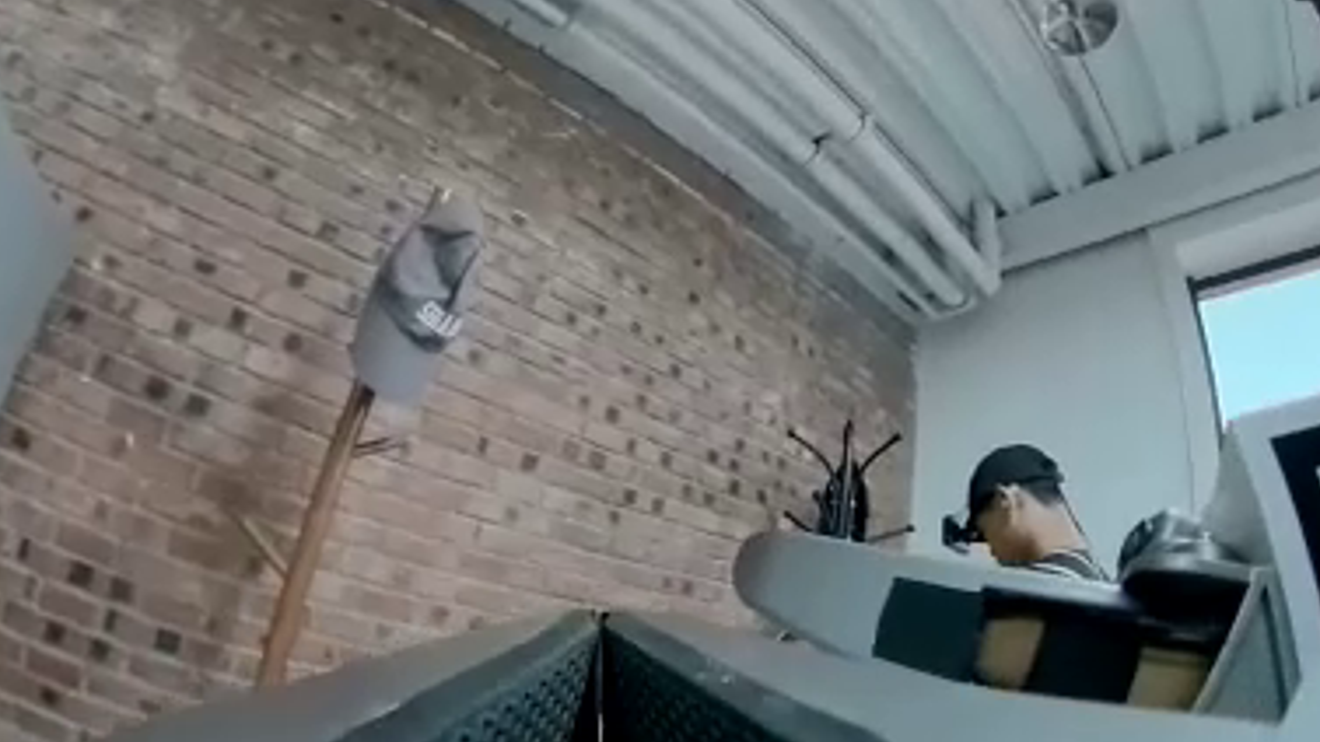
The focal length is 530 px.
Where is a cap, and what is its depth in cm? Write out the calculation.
Position in the image: (421, 292)
Endpoints: (375, 389), (469, 201)
Size in pixels = √((469 − 375)² + (389 − 201)²) = 210 px
Actual size ≈ 25.8 cm
Distance from the camera = focal length × actual size ÷ size in pixels = 530 × 25.8 ÷ 210 = 65.1 cm
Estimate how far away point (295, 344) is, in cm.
92.2
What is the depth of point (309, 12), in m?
1.049
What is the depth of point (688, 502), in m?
1.332
